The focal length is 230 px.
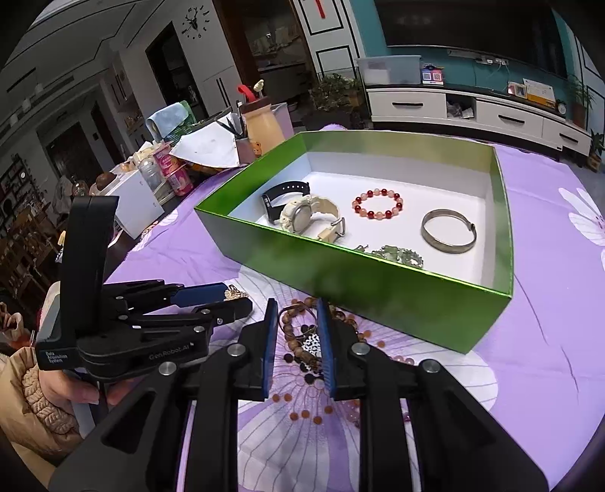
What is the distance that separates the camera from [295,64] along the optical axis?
2.892 m

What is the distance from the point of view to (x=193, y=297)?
0.196m

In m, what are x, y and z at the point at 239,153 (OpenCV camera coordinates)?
(-0.134, -0.206, 0.477)

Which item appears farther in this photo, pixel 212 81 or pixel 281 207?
pixel 212 81

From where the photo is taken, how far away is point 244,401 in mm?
142

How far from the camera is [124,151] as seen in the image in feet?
10.848

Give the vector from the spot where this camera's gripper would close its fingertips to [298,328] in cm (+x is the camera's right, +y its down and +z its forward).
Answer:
(-0.2, 3.0, 5.0)

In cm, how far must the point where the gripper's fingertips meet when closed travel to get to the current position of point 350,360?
5.7

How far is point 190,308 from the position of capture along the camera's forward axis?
0.218m

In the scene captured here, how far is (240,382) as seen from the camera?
0.068 m

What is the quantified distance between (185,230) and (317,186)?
0.736 feet

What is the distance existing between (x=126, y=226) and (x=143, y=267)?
0.155 metres

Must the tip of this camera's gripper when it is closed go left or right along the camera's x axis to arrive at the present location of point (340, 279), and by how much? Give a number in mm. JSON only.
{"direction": "right", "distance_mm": 26}

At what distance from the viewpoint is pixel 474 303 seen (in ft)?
0.290

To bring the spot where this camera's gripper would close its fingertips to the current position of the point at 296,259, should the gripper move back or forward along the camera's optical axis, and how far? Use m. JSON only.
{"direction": "forward", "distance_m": 0.036}

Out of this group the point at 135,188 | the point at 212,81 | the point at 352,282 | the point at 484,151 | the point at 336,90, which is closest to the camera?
the point at 352,282

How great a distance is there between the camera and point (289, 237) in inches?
5.88

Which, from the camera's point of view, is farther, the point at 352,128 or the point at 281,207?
the point at 352,128

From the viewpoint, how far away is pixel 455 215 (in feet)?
0.684

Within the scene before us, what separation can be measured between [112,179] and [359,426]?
1.861ft

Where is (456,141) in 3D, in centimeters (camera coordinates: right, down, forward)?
(17.5, -11.7, 19.7)

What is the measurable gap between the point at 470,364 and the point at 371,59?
1.848 meters

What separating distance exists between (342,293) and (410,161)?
19.9cm

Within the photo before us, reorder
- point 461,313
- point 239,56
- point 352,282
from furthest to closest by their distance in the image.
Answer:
point 239,56
point 352,282
point 461,313

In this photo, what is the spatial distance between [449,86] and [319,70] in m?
1.157

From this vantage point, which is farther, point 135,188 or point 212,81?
point 212,81

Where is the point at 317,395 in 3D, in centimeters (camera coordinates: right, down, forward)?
(1.3, 10.1, 13.5)
